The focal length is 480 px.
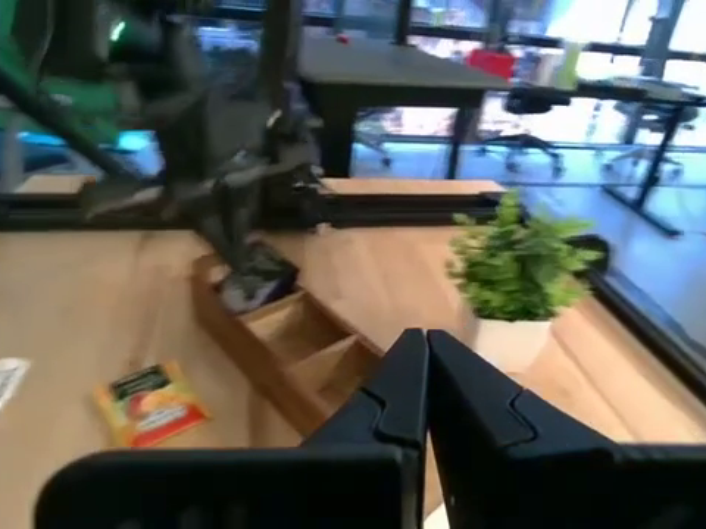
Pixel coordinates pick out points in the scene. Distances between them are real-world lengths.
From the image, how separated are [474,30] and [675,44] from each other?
70.58 inches

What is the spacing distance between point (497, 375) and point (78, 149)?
1.993ft

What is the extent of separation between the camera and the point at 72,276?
1.747 ft

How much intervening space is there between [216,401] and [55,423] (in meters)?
0.114

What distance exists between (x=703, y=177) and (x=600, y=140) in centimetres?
87.5

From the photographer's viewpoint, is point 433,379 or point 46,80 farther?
point 46,80

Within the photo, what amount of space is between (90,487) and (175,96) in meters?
0.372

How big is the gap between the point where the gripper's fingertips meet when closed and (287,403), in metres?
0.284

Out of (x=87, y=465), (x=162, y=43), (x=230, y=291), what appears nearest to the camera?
(x=87, y=465)

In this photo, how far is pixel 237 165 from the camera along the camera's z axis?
15.12 inches

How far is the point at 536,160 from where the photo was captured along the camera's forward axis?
3699 mm

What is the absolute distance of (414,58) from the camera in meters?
1.201

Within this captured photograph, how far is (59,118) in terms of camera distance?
1.810 ft

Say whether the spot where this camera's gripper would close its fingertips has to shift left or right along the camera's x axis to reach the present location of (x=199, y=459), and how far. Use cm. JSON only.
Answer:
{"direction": "left", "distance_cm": 3.0}

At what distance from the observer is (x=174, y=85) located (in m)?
0.364

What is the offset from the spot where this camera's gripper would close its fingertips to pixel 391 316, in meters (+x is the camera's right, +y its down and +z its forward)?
(0.024, 0.037, 0.402)

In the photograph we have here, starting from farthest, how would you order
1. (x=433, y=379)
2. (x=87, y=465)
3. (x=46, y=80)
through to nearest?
1. (x=46, y=80)
2. (x=433, y=379)
3. (x=87, y=465)

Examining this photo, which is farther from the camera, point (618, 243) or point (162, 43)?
point (618, 243)

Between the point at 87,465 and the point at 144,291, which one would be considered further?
the point at 144,291

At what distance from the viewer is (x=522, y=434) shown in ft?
0.193

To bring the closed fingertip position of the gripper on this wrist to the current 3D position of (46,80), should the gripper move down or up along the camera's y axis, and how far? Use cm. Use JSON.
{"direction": "up", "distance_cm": 13.0}

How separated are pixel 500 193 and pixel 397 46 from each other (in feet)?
2.551

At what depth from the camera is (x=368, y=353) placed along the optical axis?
1.265ft

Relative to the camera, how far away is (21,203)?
0.632 meters

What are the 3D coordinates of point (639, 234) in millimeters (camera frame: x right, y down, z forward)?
(1754, -185, 2792)

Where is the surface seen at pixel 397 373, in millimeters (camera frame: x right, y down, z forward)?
(8, 18, 80)

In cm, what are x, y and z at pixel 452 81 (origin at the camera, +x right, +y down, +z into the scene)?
(21.1, -38.6, 99.3)
